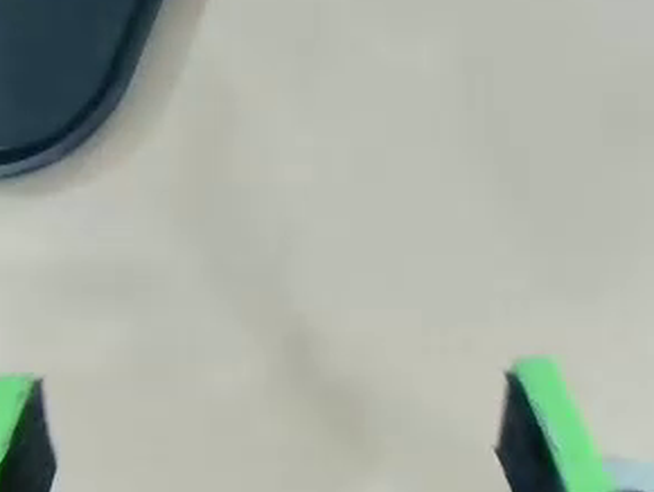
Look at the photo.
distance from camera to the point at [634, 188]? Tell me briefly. About 0.284 metres.
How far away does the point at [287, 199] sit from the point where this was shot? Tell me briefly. Roughly 0.294 metres from the viewpoint.
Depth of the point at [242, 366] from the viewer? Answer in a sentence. I'd say 0.288 metres.
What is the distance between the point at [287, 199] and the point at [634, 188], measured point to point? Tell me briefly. 0.127 metres or so.
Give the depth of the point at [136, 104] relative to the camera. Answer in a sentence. The point at [136, 104] sits about 0.304 metres away.
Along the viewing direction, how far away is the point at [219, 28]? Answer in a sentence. The point at [219, 28] sits about 0.305 metres away.
